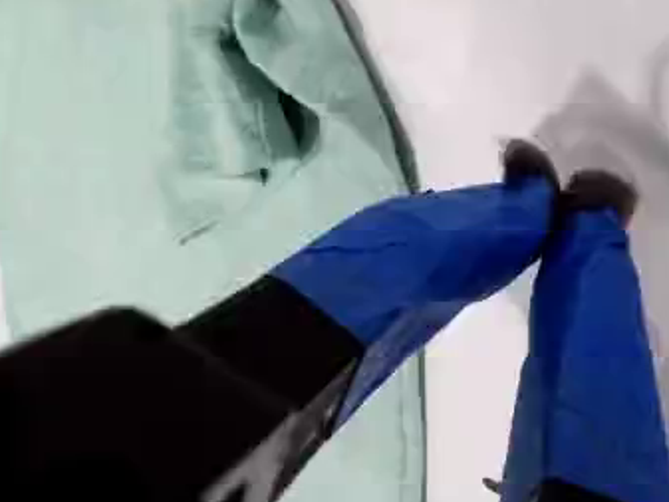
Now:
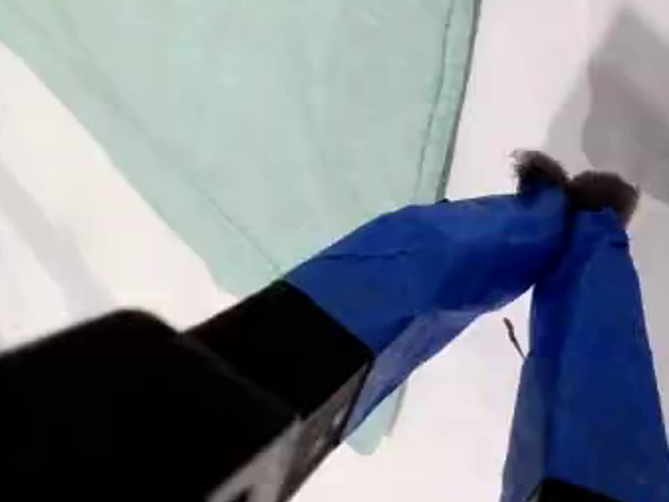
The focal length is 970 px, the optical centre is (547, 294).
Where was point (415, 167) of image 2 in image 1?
[392, 441]
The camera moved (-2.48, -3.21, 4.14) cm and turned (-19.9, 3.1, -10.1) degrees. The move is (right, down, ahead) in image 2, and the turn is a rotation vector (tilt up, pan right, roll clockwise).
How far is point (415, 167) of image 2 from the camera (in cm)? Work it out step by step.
Match in image 1: (392, 441)
Lens distortion: small
Corrected for the turn = (392, 441) rotated by (19.9, -3.1, 10.1) degrees = (341, 67)
Shift in y = 67 - 167 = -100 px
Pixels from centre = 67 - 294 = -227 px
Depth = (focal length * move down - pixels from centre * move ahead) / shift = (970 * (-3.21) - (-227) * 4.14) / (-100) = (-3113.7 - (-939.78)) / (-100) = -2173.92 / (-100) = 21.7 cm
